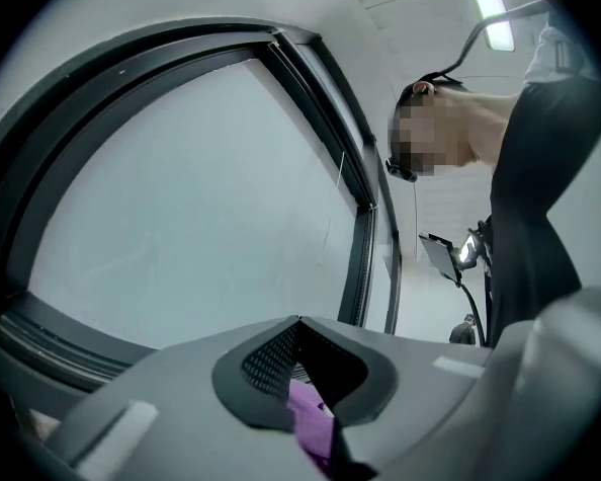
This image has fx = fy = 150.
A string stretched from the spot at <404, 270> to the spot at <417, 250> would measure 446mm.
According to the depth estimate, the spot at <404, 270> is 2426mm from the camera.
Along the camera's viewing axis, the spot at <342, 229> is 622mm out.
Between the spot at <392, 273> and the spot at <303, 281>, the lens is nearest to the spot at <303, 281>.
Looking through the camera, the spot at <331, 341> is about 72mm away.
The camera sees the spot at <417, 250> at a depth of 2390mm.
